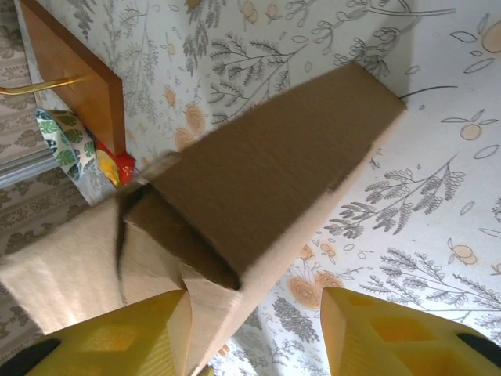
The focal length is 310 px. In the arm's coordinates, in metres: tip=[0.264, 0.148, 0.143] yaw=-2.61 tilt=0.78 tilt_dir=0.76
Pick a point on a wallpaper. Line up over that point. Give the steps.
Wallpaper: pixel (411, 239)
Going straight down, the gripper lands at: (256, 304)
Error right in the image ≈ 0.013 m
Error up in the image ≈ -0.060 m, ignoring height (the point only appears above the landing spot because of the viewpoint)
Image right, in the arm's axes = (cos(yaw), sin(yaw)) = (cos(-2.61), sin(-2.61)) = (-0.862, -0.507)
Image up, in the arm's axes = (-sin(yaw), cos(yaw)) = (0.507, -0.862)
Move = error right · image right + error up · image up = 0.013 · (-0.862, -0.507) + (-0.060) · (0.507, -0.862) = (-0.042, 0.045) m
New position = tip + move = (0.264, 0.148) + (-0.042, 0.045) = (0.222, 0.193) m
Distance to move = √((-0.042)² + 0.045²) = 0.062 m
Lined up already (within 0.02 m)? 0.062 ≥ 0.02, so no
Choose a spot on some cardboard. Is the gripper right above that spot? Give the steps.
Cardboard: pixel (216, 219)
Going straight down, the gripper lands at: (256, 304)
Error right in the image ≈ -0.012 m
Error up in the image ≈ 0.028 m
Image right, in the arm's axes = (cos(yaw), sin(yaw)) = (cos(-2.61), sin(-2.61)) = (-0.862, -0.507)
Image up, in the arm's axes = (-sin(yaw), cos(yaw)) = (0.507, -0.862)
Move = error right · image right + error up · image up = -0.012 · (-0.862, -0.507) + 0.028 · (0.507, -0.862) = (0.025, -0.018) m
New position = tip + move = (0.264, 0.148) + (0.025, -0.018) = (0.289, 0.130) m
Distance to move = √(0.025² + (-0.018)²) = 0.031 m
Lined up (within 0.02 m)? 0.031 ≥ 0.02, so no
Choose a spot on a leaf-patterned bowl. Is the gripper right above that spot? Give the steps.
Leaf-patterned bowl: pixel (70, 142)
Going straight down, the gripper lands at: (256, 304)
Error right in the image ≈ -0.422 m
Error up in the image ≈ -0.106 m, ignoring height (the point only appears above the landing spot because of the viewpoint)
Image right, in the arm's axes = (cos(yaw), sin(yaw)) = (cos(-2.61), sin(-2.61)) = (-0.862, -0.507)
Image up, in the arm's axes = (-sin(yaw), cos(yaw)) = (0.507, -0.862)
Move = error right · image right + error up · image up = -0.422 · (-0.862, -0.507) + (-0.106) · (0.507, -0.862) = (0.310, 0.305) m
New position = tip + move = (0.264, 0.148) + (0.310, 0.305) = (0.574, 0.453) m
Distance to move = √(0.310² + 0.305²) = 0.435 m
Lined up (within 0.02 m)? 0.435 ≥ 0.02, so no
